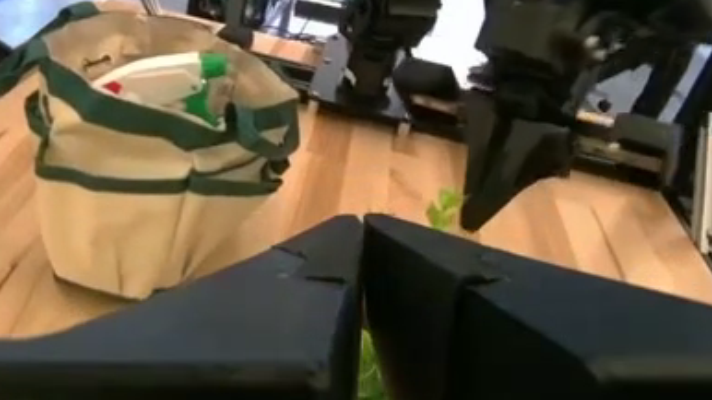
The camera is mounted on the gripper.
If you want to line up with the green spray bottle at (x=198, y=85), is it a left or a right move?
=> left
Is the green spray bottle at (x=198, y=85) still farther away than 10 cm along the line the tool tip is pointing?
=> yes
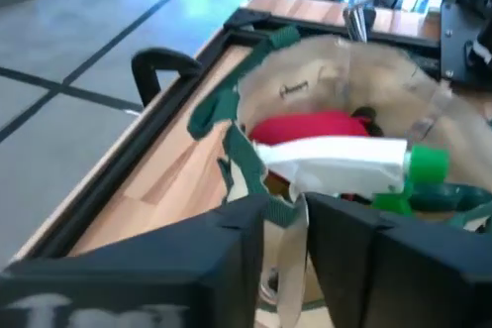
If you want to line up with the spray bottle at (x=352, y=162), is it a left or a right move?
=> right
Is the spray bottle at (x=352, y=162) still farther away than 7.3 cm along the line the tool tip is pointing?
=> no
